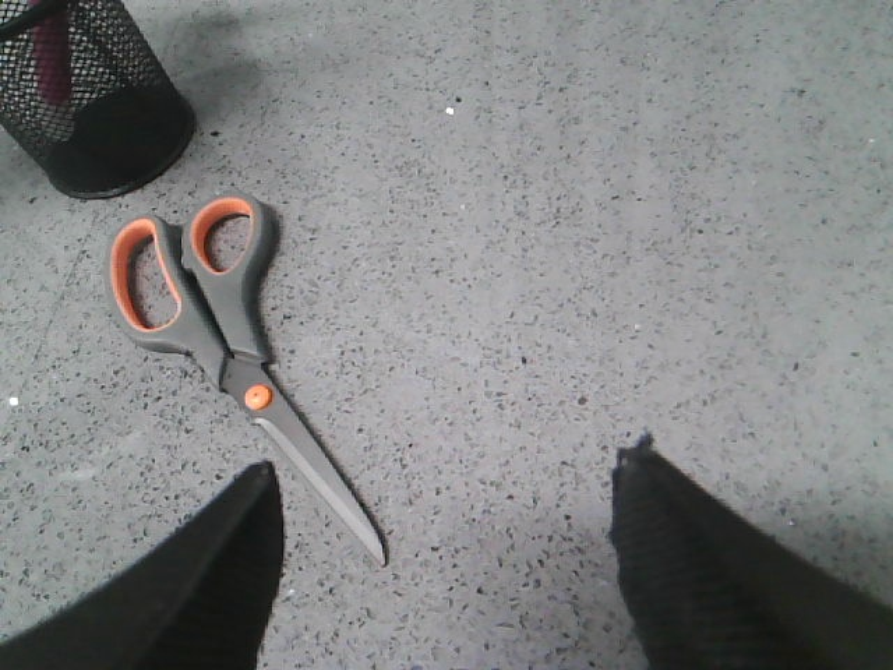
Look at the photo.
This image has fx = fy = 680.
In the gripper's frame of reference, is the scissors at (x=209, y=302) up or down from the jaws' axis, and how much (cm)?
2.5 centimeters down
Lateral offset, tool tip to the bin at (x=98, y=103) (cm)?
16.6 centimeters left
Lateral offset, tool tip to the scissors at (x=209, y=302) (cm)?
10.2 centimeters left
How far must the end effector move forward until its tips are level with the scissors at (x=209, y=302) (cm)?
18.1 centimeters
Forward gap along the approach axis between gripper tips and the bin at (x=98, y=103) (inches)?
9.8 inches
